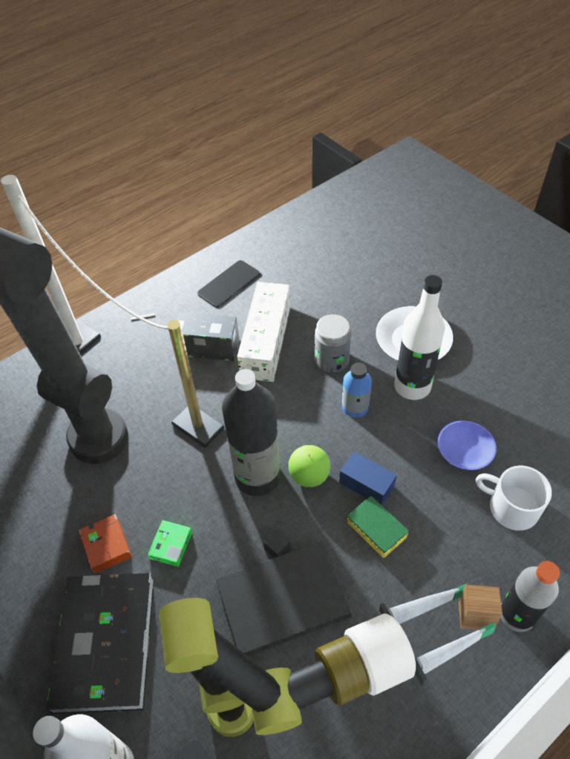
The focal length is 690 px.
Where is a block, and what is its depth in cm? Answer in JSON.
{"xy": [479, 606], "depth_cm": 88.7}
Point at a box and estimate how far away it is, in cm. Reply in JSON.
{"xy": [170, 543], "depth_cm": 120.5}
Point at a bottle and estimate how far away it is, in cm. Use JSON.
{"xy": [421, 344], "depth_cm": 125.9}
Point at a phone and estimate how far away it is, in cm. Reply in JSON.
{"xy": [228, 283], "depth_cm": 160.3}
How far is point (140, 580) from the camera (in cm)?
115.6
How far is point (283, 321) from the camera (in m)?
1.473
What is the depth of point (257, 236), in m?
1.709
